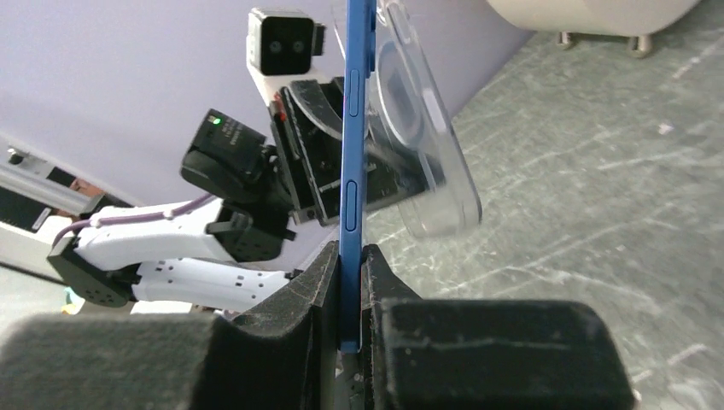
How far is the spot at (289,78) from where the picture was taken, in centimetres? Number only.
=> 27.7
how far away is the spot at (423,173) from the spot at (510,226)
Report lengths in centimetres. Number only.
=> 31.4
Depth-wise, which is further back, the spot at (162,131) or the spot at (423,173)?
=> spot at (162,131)
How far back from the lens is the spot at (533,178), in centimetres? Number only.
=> 47.8
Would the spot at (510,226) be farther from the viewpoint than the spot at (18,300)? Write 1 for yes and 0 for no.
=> 0
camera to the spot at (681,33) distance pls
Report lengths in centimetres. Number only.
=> 41.1
